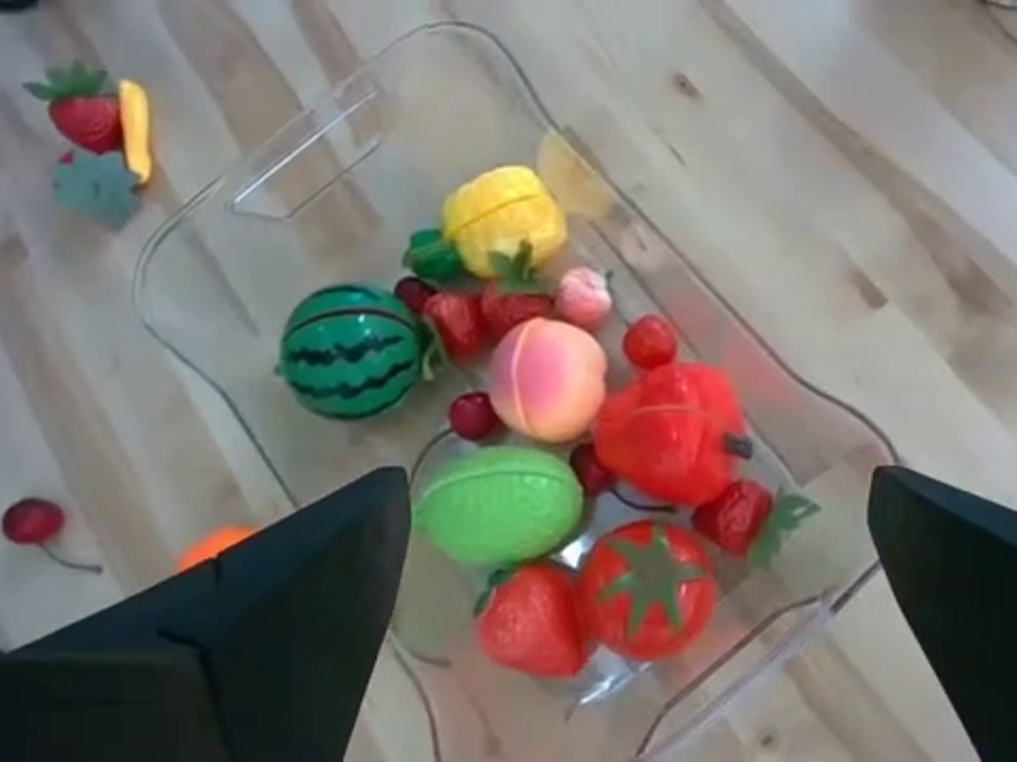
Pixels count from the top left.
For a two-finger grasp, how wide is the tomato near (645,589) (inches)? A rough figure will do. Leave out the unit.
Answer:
2
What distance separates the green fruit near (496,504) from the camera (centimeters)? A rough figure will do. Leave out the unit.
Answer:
28
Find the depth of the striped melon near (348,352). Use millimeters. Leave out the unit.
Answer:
294
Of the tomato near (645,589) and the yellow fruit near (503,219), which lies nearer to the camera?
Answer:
tomato
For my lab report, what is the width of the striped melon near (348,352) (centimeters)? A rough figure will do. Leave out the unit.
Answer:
6
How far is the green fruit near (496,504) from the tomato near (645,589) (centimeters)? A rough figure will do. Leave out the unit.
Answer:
7
